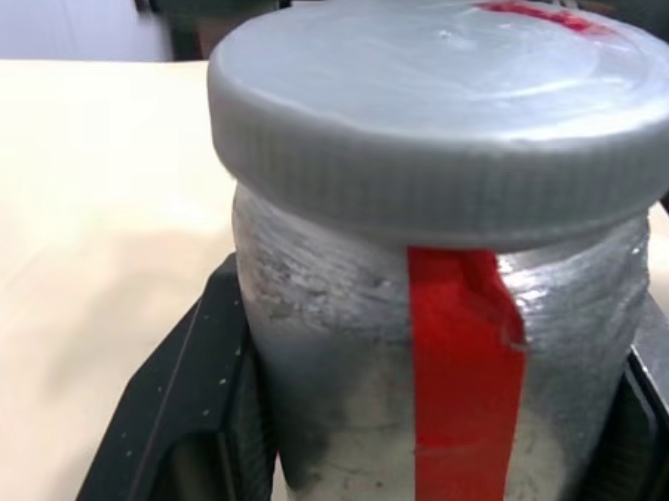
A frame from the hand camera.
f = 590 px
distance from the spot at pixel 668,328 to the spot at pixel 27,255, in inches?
14.6 in
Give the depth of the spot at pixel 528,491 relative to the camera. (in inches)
2.6 in
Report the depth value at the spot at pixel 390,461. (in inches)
2.5 in
